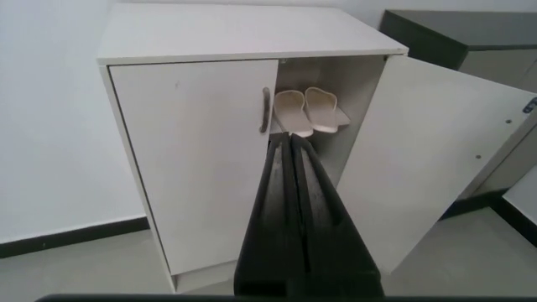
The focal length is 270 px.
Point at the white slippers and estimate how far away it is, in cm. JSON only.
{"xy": [312, 109], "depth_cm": 67.5}
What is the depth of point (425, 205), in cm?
64.9
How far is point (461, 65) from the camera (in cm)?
58.2
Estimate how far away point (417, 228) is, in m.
0.70
